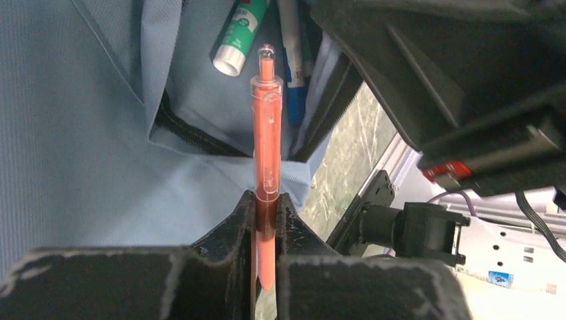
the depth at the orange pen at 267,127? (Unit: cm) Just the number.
10.4
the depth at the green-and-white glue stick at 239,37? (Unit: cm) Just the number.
18.7
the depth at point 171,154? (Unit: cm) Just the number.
18.5
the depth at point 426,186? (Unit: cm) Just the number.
66.0
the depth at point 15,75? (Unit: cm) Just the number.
10.6
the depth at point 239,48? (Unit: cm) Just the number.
18.7
